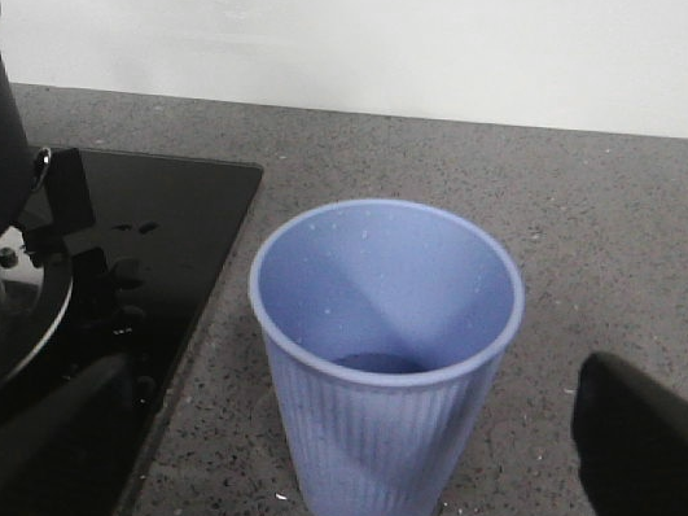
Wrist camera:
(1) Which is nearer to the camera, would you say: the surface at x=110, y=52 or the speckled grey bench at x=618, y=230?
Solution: That would be the speckled grey bench at x=618, y=230.
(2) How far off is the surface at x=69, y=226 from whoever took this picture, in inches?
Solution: It's roughly 13.5 in from the lens.
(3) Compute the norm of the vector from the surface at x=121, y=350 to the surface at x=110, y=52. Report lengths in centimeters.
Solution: Just about 27.8 cm.
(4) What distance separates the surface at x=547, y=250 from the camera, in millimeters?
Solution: 386 mm.
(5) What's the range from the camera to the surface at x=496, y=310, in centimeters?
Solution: The surface at x=496, y=310 sits about 20.4 cm away.
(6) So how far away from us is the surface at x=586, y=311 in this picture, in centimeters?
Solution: The depth is 34.8 cm.
